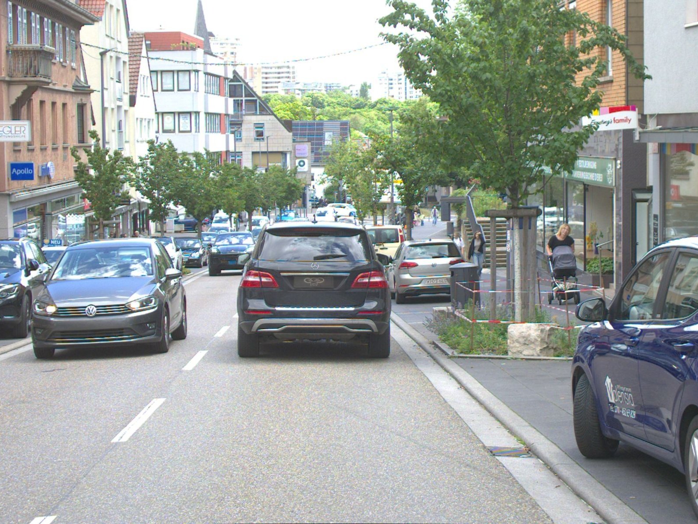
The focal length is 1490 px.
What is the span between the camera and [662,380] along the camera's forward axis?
331 inches

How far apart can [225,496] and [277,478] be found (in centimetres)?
71

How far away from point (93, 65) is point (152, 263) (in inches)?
1619

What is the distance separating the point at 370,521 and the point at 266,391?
678 centimetres

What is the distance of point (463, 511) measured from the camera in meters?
8.26

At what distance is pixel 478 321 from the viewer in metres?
20.4

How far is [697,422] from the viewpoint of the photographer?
781 centimetres

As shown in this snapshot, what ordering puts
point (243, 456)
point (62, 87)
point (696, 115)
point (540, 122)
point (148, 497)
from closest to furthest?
point (148, 497), point (243, 456), point (540, 122), point (696, 115), point (62, 87)

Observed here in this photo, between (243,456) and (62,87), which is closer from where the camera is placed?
(243,456)

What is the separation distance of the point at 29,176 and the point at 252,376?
31.5 meters

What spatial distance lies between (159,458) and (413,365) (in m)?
7.98

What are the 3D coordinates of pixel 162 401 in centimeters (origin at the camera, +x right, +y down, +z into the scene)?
(-173, 129, 1391)

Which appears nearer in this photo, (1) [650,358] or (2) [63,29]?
(1) [650,358]

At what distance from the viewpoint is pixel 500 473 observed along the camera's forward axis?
9588 mm

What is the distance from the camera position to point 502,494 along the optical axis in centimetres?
881

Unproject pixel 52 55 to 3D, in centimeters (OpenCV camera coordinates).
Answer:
(-924, -637, 4637)

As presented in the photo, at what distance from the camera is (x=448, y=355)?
19207 millimetres

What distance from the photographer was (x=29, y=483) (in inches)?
364

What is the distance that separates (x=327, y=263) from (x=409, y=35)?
4321 mm

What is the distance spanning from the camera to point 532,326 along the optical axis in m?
18.0

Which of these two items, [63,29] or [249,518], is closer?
[249,518]

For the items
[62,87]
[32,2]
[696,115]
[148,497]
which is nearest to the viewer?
[148,497]

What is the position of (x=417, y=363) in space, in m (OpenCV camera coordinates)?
(0.83, 1.22, 18.08)
